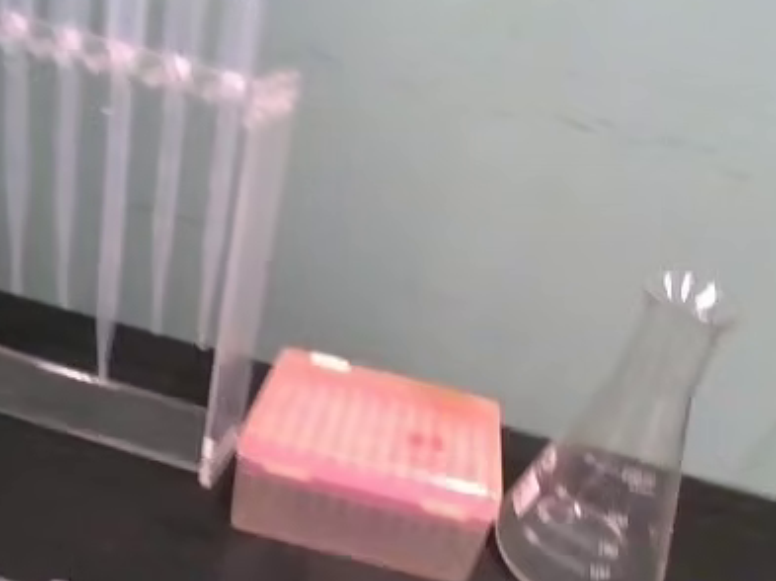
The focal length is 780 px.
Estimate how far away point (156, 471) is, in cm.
37.5
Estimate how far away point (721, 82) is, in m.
0.649
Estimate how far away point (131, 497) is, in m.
0.356
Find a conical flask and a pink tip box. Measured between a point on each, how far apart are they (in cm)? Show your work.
Conical flask: pixel (611, 487), depth: about 33.2 cm
Pink tip box: pixel (368, 465), depth: about 33.1 cm
Gap in the image plane: about 10.4 cm
Depth gap = 33.2 - 33.1 = 0.1 cm
Total distance = sqrt(gap in the image plane^2 + depth gap^2) = sqrt(10.4^2 + 0.1^2) = 10.4 cm
